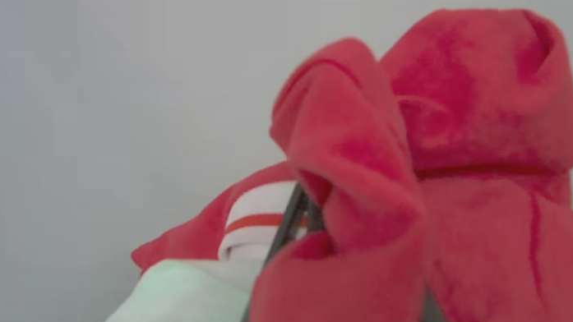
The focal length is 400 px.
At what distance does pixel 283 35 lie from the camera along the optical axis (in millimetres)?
492

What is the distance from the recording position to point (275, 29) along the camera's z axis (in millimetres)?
489

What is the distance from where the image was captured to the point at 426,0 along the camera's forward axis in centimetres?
40.8

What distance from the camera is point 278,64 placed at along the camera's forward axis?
519 millimetres

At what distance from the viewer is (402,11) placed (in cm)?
42.3
